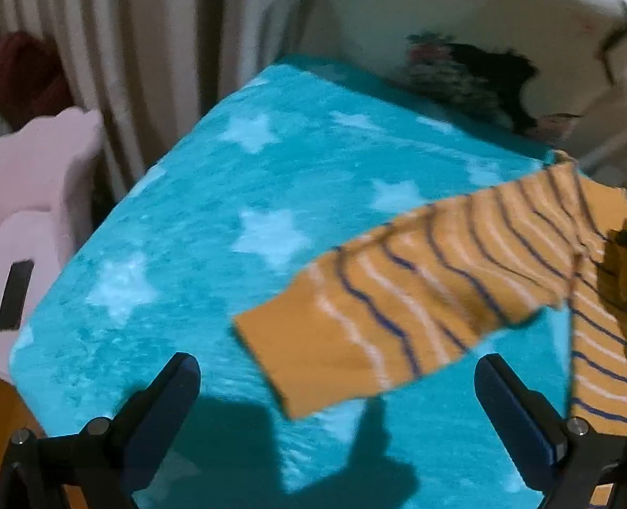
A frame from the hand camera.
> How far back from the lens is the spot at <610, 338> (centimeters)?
19.2
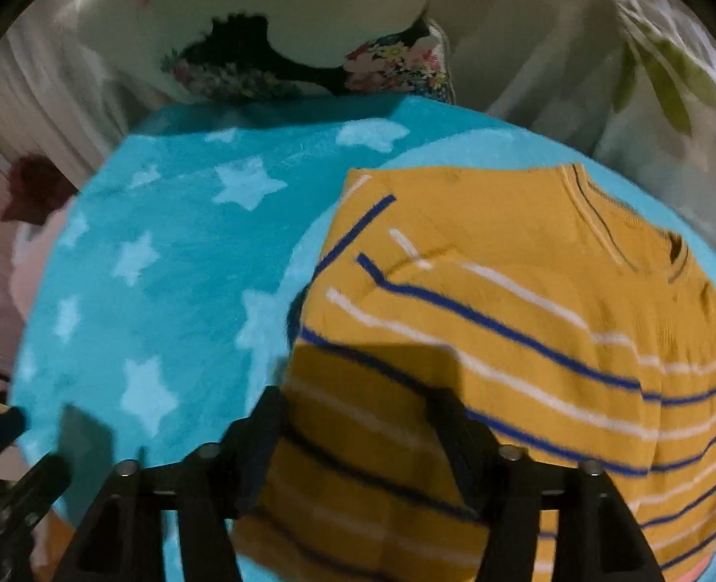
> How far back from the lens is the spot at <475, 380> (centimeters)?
10.8
